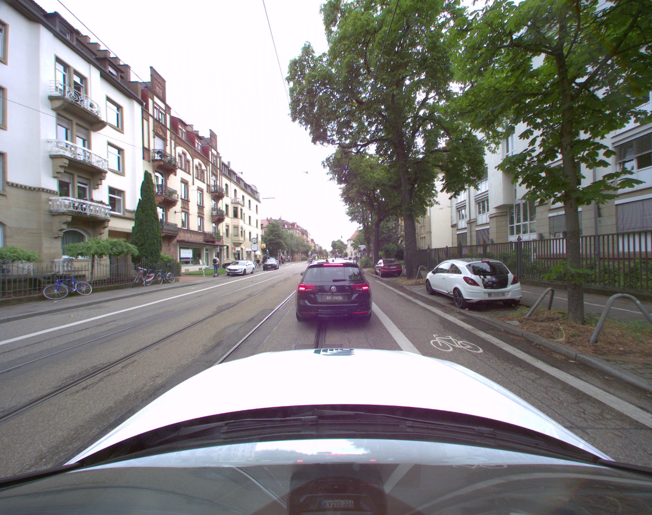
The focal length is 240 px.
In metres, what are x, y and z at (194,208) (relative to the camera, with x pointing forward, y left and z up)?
(31.02, 17.26, 5.92)

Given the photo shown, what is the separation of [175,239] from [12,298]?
64.5ft

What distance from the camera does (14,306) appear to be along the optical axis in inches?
328

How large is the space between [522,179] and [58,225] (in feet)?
75.2

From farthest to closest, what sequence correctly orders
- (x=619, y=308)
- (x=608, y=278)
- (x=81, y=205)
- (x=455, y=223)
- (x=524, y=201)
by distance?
(x=455, y=223), (x=81, y=205), (x=608, y=278), (x=619, y=308), (x=524, y=201)

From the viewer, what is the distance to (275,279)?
18.5 m

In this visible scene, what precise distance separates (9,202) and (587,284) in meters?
27.2

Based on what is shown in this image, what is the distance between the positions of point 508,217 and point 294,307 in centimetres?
2161

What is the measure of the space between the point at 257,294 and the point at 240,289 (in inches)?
106

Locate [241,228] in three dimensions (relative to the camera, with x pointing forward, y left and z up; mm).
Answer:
(44048, 16175, 4813)

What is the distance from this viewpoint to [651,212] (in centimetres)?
1115

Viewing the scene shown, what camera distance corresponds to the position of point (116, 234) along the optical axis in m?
20.4

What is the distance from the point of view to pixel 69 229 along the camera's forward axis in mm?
16044

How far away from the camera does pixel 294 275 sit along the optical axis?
872 inches

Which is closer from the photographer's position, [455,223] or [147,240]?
[147,240]

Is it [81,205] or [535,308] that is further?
[81,205]

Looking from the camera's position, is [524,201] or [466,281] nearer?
[524,201]

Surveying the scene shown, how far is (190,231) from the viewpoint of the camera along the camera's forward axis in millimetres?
29951

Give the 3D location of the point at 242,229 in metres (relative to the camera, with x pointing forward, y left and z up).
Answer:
(44.61, 16.06, 4.87)

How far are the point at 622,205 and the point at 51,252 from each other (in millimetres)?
31749

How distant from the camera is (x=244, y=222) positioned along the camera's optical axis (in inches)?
1926

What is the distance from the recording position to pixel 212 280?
19.4 m

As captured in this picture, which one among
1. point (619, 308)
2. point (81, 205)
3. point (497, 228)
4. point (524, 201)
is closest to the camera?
point (524, 201)
